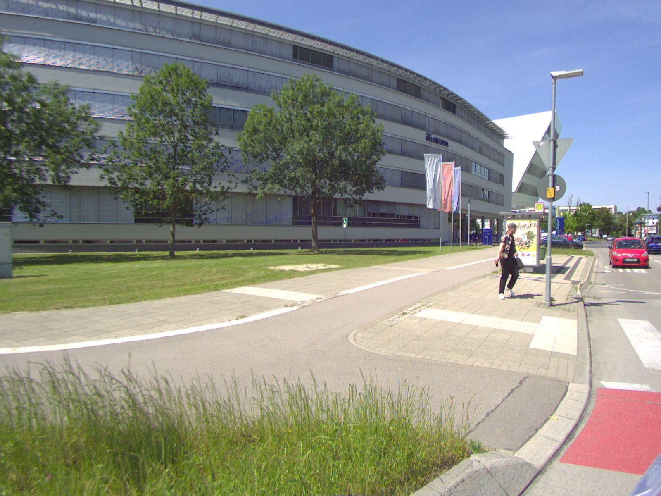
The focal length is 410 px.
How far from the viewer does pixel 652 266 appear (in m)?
19.8

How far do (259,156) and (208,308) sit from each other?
22.1 meters

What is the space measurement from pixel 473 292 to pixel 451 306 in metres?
2.10

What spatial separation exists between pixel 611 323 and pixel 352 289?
5.55m

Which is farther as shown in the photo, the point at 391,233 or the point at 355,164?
the point at 391,233

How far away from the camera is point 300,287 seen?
1055 cm

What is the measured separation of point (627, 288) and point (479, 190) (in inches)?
1888

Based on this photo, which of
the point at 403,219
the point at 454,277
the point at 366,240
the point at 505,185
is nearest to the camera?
the point at 454,277

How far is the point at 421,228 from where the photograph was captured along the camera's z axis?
4677cm

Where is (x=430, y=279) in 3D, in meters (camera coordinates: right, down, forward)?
(3.10, 0.94, 12.53)

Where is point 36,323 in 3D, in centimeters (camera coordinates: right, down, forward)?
(-470, 116, 681)

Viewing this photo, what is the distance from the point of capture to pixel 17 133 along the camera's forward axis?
21.2 m

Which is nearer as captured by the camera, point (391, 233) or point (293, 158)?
point (293, 158)

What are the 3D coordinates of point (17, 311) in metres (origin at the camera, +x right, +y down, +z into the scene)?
(-5.64, 1.11, 7.72)

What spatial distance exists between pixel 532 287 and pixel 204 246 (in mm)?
27897

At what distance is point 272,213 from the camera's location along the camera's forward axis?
36.2m

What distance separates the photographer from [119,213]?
104 ft

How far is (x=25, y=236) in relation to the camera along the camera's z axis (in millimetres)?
30319

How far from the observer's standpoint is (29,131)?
819 inches

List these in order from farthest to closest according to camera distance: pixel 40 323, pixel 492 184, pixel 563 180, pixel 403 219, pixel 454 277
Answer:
1. pixel 492 184
2. pixel 403 219
3. pixel 454 277
4. pixel 563 180
5. pixel 40 323

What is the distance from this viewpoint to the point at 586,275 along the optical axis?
14.9 meters

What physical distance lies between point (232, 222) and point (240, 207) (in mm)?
1372

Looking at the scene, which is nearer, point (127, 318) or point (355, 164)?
point (127, 318)
